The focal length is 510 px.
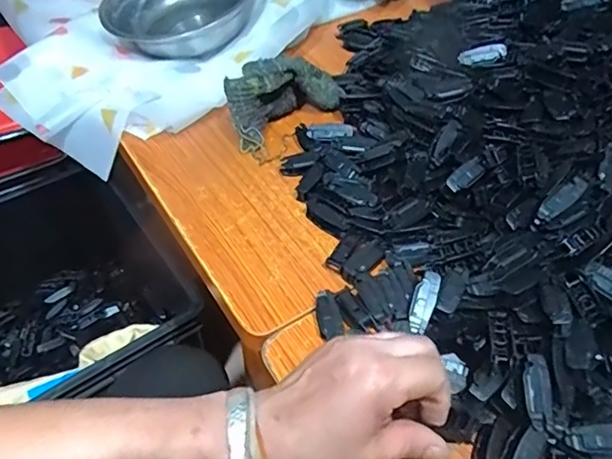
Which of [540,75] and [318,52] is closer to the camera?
[540,75]

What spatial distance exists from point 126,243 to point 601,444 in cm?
90.4

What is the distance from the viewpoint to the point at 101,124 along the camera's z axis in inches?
22.35

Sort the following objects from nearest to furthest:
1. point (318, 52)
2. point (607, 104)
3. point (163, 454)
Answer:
point (163, 454) < point (607, 104) < point (318, 52)

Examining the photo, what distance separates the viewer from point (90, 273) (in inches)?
40.69

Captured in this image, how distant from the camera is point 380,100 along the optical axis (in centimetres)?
57.3

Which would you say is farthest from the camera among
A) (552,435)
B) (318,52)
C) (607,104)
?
(318,52)

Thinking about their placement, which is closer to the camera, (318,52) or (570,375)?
(570,375)

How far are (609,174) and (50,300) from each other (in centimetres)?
92.9

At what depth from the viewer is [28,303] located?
3.172 ft

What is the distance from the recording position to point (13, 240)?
90.9 cm

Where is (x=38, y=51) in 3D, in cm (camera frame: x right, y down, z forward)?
(-33.4, -22.2, 64.1)

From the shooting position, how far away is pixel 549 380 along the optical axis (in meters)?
0.34

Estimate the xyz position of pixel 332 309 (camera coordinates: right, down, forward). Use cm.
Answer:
(2.1, 6.4, 41.1)

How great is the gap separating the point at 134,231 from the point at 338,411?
0.83 meters

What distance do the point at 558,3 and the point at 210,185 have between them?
465 millimetres

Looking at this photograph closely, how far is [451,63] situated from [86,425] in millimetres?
511

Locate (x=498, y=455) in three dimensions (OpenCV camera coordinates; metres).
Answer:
(0.128, 0.149, 0.340)

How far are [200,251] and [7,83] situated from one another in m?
0.38

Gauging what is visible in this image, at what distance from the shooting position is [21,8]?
714 mm

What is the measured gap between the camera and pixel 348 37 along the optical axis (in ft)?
2.25

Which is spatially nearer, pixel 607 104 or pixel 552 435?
pixel 552 435

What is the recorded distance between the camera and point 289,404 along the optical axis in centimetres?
29.6
